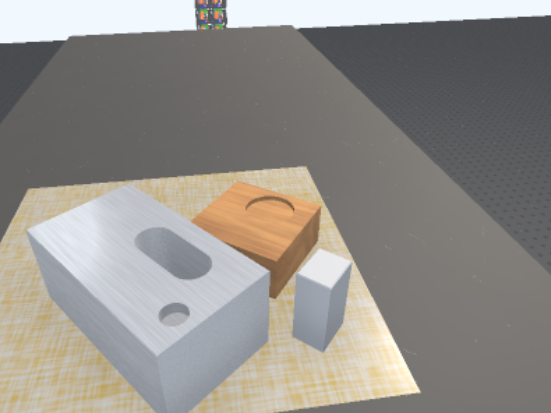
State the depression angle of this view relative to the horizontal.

Approximately 34°.

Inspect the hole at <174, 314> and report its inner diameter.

Approximately 0.7 inches.

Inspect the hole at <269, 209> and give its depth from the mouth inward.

Approximately 0.2 inches.

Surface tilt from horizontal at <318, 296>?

Approximately 90°.

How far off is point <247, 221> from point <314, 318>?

Approximately 4.2 inches.

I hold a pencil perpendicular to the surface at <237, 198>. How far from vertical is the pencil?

Approximately 0°.

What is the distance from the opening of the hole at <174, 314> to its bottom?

Approximately 0.3 inches.

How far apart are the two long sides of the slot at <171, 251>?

Approximately 1.1 inches.

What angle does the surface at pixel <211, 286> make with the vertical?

Approximately 90°.

